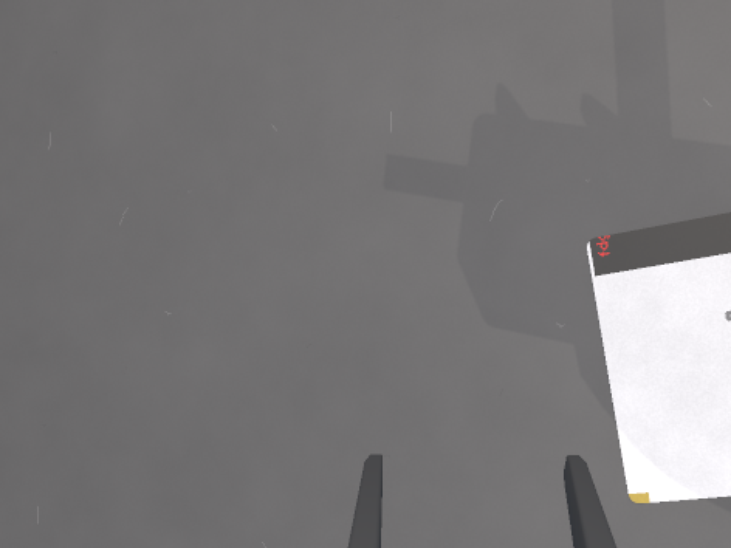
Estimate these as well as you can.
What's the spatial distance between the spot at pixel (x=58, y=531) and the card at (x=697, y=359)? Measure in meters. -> 0.26
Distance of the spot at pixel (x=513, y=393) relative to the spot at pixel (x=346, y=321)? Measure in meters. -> 0.07
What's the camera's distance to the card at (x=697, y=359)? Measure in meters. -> 0.28
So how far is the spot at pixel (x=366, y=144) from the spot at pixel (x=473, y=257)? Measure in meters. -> 0.06
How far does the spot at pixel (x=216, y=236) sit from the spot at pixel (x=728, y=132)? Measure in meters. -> 0.19
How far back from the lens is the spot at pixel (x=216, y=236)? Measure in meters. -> 0.35
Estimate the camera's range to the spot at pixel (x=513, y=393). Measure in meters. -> 0.30
